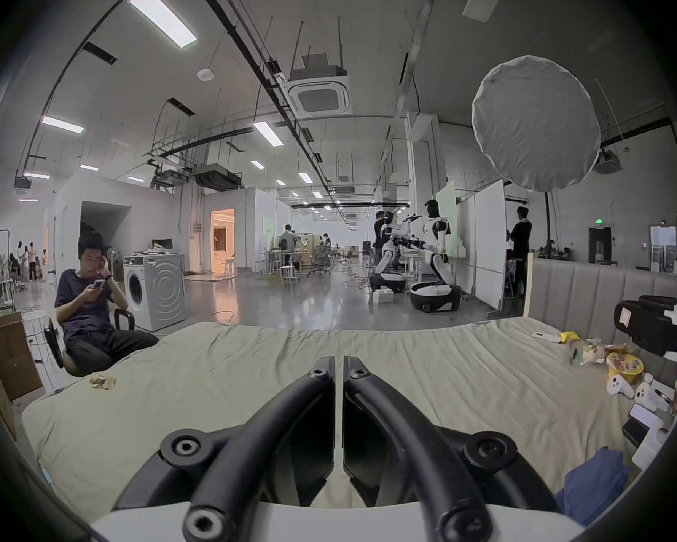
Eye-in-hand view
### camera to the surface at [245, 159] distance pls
6744 millimeters

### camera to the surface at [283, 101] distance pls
3365 millimeters

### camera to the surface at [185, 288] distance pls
4487 millimeters

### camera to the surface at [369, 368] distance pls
688 millimeters

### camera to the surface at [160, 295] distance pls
1856 millimeters

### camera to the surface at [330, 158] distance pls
7517 millimeters

